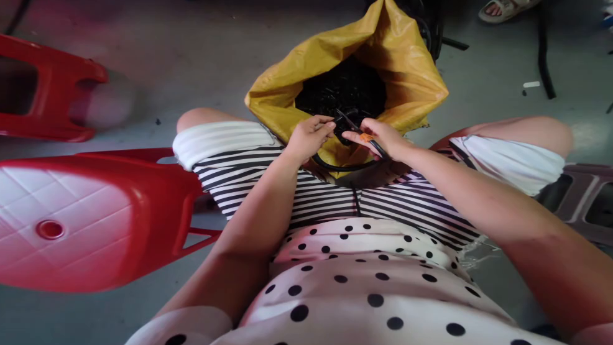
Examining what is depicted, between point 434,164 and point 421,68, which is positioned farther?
point 421,68

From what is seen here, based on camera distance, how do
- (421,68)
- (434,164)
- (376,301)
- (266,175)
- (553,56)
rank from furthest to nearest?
(553,56) > (421,68) > (266,175) > (434,164) > (376,301)

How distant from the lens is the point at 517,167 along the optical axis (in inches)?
9.68

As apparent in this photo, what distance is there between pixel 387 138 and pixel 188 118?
36.1cm

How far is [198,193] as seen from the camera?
487mm

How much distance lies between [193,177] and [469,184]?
51.3 centimetres

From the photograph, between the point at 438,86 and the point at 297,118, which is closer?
the point at 438,86

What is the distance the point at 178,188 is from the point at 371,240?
0.392 metres

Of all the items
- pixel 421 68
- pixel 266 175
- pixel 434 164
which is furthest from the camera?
pixel 421 68

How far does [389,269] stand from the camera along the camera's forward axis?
198mm

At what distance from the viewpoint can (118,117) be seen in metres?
0.884

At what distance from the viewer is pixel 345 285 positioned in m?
0.181

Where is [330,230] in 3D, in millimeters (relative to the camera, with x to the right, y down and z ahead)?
(38, 115, 297)

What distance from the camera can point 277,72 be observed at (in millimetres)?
423

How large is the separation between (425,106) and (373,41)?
317 mm

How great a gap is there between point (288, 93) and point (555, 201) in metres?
1.237

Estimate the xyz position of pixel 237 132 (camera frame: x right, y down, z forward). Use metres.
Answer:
(-0.120, -0.095, 0.378)

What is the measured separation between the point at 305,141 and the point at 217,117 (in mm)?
171

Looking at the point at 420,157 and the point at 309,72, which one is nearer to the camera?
the point at 420,157

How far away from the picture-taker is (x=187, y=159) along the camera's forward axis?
1.293 feet

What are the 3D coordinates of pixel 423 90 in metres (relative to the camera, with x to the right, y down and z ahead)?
(0.280, -0.260, 0.420)

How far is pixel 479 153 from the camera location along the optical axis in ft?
0.885

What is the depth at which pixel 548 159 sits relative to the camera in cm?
23.1
